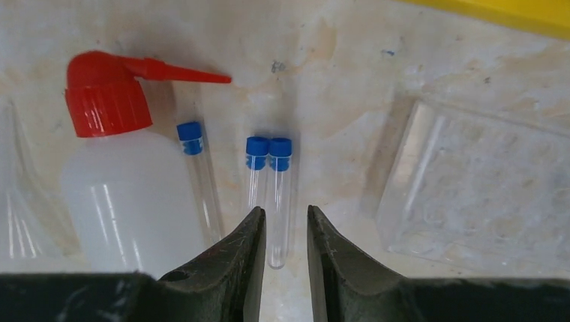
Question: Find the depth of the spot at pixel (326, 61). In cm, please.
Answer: 17.2

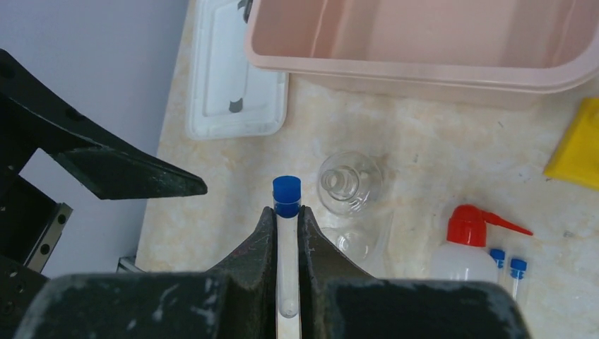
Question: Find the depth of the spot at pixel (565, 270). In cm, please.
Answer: 27.7

